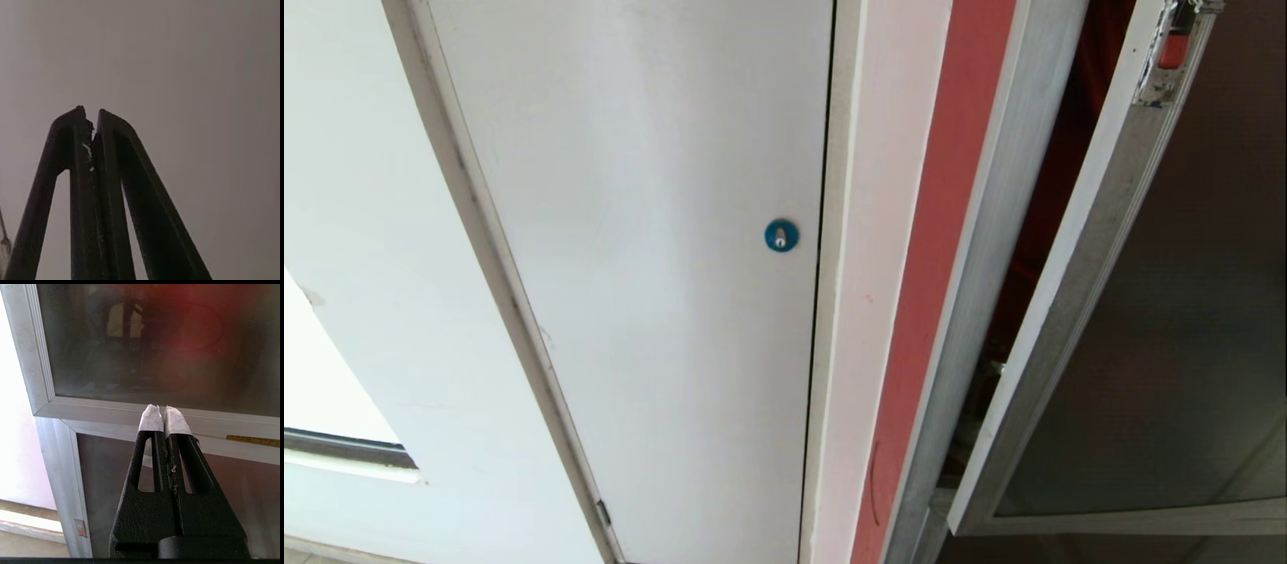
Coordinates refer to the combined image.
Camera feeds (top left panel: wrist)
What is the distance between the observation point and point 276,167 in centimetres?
71.7

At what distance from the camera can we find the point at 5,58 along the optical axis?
2.017 ft

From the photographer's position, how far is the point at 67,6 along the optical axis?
1.896ft

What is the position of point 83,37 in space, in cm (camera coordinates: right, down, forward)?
(-6.5, -11.5, 60.1)

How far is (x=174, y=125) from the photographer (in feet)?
2.219

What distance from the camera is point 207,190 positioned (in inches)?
29.23

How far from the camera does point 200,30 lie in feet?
1.966

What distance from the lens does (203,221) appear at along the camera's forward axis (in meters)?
0.779

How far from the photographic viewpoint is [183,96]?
651 mm

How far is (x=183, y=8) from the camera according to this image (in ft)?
1.915
